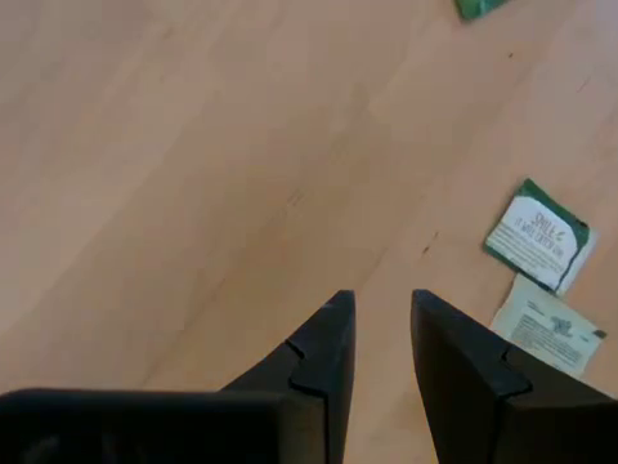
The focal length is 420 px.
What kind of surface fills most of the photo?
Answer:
A light wood-look surface
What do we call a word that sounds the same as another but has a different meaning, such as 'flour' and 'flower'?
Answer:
Such a word is called a homophone.
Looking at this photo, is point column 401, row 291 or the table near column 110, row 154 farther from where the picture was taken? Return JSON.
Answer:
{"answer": "point column 401, row 291"}
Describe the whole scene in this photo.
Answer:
Two black gripper jaws reach in from the bottom edge over a light brown, wood-look surface. On the right lie two small flat packets, one white and green and the other pale with printed text. Part of another green item shows at the top edge.
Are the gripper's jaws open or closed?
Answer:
Open
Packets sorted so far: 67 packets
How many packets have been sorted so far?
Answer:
So far, 67 packets have been sorted.
